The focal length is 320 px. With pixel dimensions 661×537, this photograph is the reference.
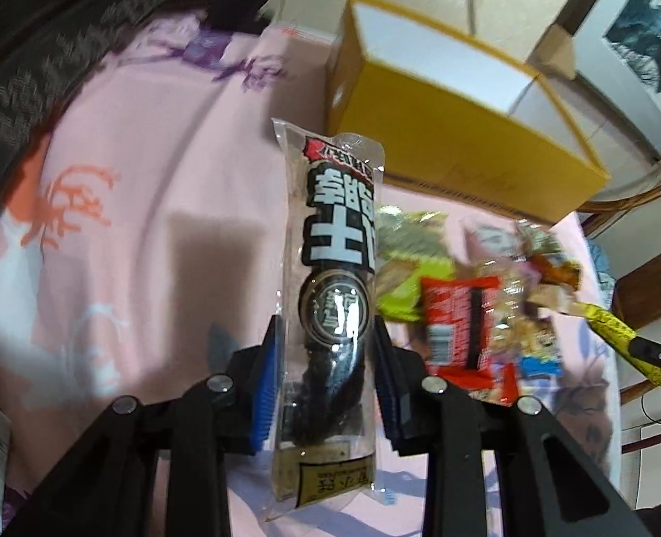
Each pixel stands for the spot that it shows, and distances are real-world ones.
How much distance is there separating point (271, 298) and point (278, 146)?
5.99 inches

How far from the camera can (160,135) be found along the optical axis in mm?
256

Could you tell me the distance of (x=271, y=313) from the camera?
220 millimetres

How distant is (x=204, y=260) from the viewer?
0.725 ft

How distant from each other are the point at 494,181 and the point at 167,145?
0.32 meters

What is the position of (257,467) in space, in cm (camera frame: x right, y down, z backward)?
(-4.5, 12.7, -17.1)

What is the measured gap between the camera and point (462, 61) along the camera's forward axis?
368 mm

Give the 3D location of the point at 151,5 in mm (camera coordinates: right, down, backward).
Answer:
(-235, -337, -264)

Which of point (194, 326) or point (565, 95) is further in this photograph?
point (565, 95)

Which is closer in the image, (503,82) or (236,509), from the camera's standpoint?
(236,509)

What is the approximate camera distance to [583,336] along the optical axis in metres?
0.30

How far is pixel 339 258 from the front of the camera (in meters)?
0.11

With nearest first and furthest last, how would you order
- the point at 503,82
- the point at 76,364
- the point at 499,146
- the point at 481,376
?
the point at 76,364
the point at 481,376
the point at 499,146
the point at 503,82

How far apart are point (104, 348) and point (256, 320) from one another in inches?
4.15

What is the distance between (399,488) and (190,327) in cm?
18.4

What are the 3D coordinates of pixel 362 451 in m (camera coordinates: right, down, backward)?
(0.010, 0.059, -0.092)

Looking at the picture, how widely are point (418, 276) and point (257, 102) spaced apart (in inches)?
9.76

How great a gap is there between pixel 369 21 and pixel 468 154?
0.24 metres

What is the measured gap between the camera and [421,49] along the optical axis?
361 millimetres

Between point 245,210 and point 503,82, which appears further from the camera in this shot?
point 503,82

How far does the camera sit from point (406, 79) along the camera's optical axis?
0.20 m

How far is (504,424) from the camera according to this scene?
0.226ft

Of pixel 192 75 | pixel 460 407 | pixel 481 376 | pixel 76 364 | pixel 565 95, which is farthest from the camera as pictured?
pixel 565 95
